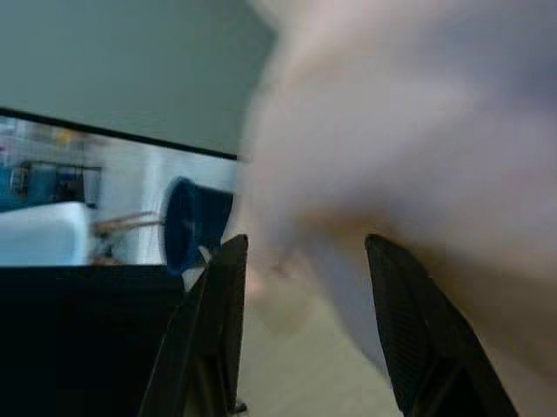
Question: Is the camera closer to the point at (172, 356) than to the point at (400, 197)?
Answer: Yes.

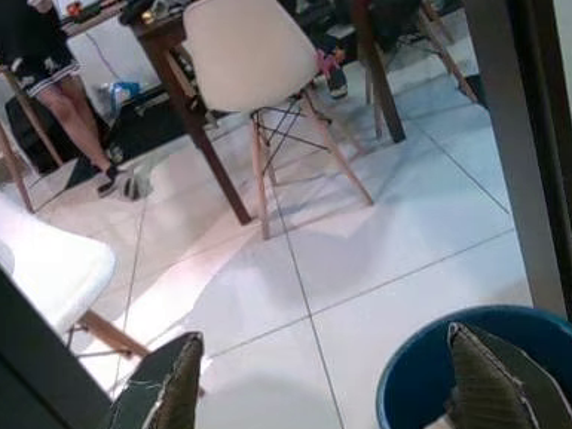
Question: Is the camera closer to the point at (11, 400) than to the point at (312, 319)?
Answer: Yes.

